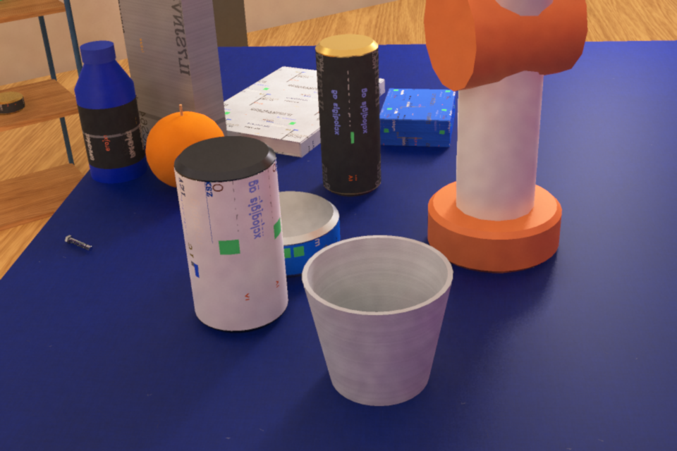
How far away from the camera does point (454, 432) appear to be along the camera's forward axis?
499 millimetres

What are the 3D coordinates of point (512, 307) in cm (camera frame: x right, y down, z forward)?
(12.2, 5.8, 60.7)

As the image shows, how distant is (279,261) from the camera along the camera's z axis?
587 mm

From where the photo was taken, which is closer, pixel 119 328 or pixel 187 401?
pixel 187 401

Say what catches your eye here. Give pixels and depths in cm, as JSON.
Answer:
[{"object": "bottle", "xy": [109, 116], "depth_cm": 78.4}, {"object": "bolt", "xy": [77, 242], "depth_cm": 70.8}]

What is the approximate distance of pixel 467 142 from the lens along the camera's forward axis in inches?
24.77

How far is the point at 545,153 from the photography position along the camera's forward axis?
832 mm

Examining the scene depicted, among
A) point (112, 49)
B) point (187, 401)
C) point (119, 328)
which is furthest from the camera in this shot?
point (112, 49)

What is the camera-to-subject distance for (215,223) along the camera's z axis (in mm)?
549

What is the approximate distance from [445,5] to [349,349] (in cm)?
24.9

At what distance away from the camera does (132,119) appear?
2.624ft

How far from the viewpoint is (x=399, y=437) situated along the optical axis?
49.7 centimetres

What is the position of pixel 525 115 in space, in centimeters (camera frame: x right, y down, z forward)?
(13.2, -7.7, 61.0)

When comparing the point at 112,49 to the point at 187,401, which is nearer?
the point at 187,401

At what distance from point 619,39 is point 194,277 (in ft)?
10.503

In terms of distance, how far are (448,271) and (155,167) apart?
0.355 metres

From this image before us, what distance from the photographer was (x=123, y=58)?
3483 millimetres

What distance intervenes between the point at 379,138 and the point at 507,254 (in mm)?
180
